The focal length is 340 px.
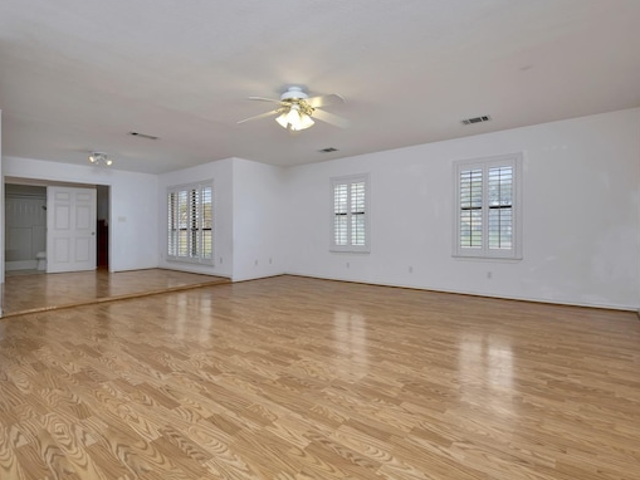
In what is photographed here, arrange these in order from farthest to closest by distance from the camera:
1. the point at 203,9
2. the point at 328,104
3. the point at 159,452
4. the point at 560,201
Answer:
1. the point at 560,201
2. the point at 328,104
3. the point at 203,9
4. the point at 159,452

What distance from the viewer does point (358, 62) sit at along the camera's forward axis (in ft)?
10.0

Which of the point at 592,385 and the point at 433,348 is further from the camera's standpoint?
the point at 433,348

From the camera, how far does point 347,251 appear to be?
7284mm

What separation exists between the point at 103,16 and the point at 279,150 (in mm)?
4218

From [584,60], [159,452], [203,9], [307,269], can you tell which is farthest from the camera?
[307,269]

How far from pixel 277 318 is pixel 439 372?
223 centimetres

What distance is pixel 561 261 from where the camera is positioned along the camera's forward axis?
16.2 ft

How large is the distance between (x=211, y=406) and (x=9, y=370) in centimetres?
186

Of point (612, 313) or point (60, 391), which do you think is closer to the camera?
point (60, 391)

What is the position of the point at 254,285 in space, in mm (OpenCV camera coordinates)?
(-1325, 921, 6826)

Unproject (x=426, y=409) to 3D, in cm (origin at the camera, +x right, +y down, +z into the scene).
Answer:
(66, 105, 211)

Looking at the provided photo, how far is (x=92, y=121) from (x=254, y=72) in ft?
9.93

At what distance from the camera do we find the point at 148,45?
2.78 m

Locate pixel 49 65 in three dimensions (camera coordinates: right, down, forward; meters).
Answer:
(-2.56, -1.65, 3.13)

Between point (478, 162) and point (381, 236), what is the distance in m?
2.21

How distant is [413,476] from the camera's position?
5.03 feet

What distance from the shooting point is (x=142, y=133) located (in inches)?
213

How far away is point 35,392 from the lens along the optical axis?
231 cm

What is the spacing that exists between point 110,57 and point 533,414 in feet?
14.0

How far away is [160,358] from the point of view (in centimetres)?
294

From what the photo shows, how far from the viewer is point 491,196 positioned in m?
5.50

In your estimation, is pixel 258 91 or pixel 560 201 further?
pixel 560 201
